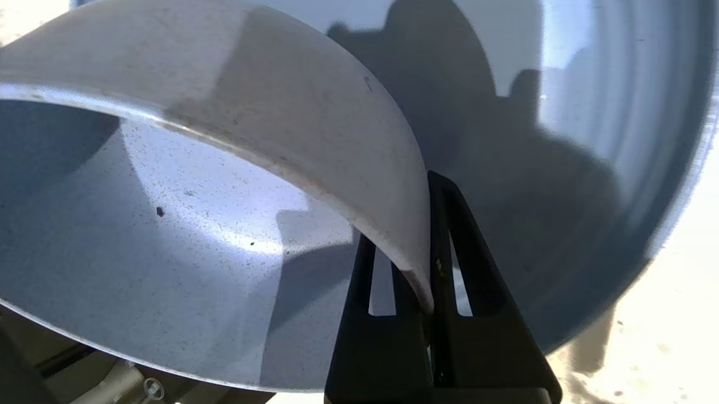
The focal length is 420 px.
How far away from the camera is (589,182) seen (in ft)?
0.45

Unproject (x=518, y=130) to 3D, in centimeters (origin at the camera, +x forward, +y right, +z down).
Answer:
(14.4, 5.5, -2.5)

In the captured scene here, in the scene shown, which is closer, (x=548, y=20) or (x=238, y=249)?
(x=548, y=20)

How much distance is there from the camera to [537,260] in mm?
147

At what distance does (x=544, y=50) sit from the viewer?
134mm

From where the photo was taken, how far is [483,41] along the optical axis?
0.460ft

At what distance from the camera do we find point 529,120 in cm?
14.2

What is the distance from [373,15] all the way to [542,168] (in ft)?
0.27

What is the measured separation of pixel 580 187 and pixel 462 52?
0.06 metres

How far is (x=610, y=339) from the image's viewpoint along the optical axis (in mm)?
141

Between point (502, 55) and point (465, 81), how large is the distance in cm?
1.5

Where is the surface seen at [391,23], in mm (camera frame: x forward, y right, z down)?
(152, 12, -65)

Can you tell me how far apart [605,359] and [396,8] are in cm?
14.5

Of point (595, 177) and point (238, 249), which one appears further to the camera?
point (238, 249)

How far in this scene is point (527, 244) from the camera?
0.485 feet

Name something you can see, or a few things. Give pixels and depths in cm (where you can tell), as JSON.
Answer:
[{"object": "bowl", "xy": [178, 228]}, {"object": "plate", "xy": [608, 132], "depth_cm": 13.0}]

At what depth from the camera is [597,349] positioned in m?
0.14
